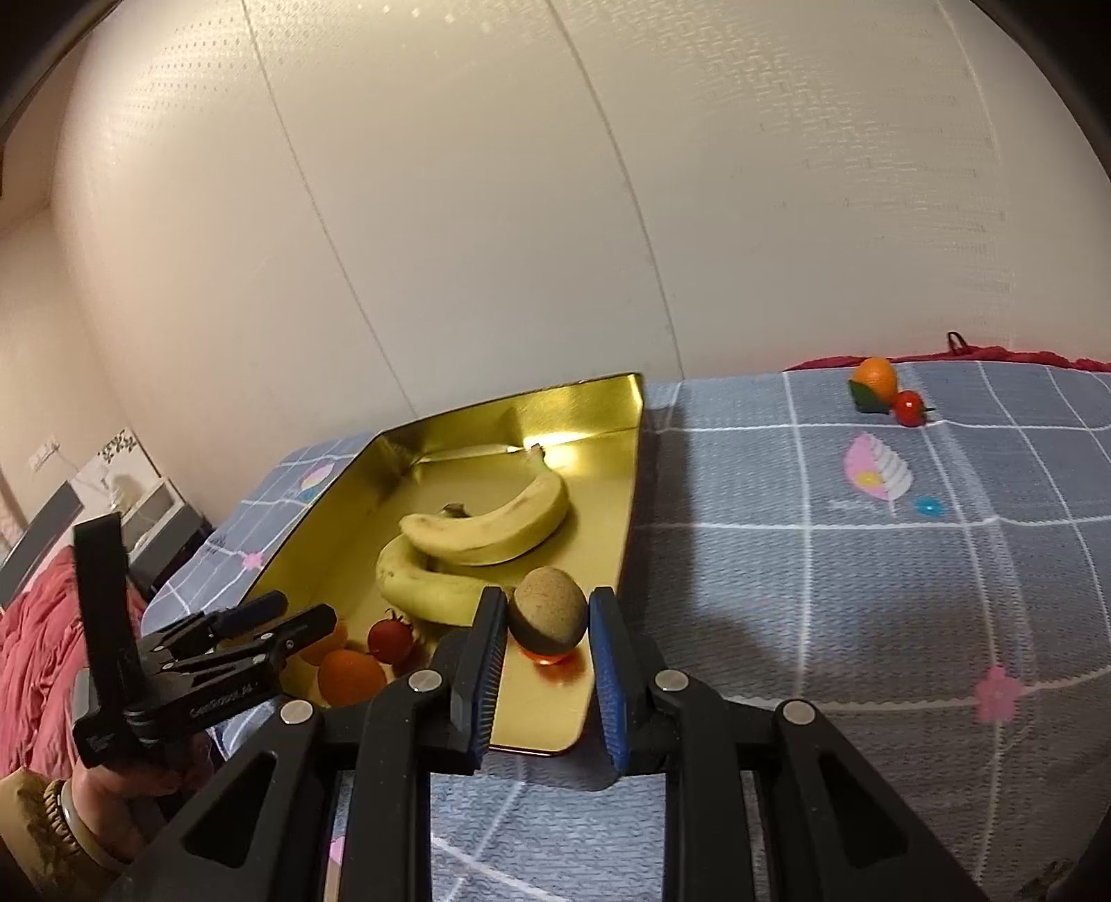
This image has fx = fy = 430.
<question>To pick up the brown round fruit, how wide is it across?</question>
<answer>0.9 inches</answer>
<question>Say how far the tomato at (910,409) is from the grey checked tablecloth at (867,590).
1. 26.3 inches
2. 53.7 inches
3. 6.3 inches
4. 12.9 inches</question>
<answer>3. 6.3 inches</answer>
<question>Estimate depth: the brown round fruit.
1. 4.4 inches
2. 8.3 inches
3. 2.4 inches
4. 1.3 inches</question>
<answer>1. 4.4 inches</answer>
<question>Could you figure out which of the tomato and the grey checked tablecloth is farther away?
1. the tomato
2. the grey checked tablecloth</question>
<answer>1. the tomato</answer>
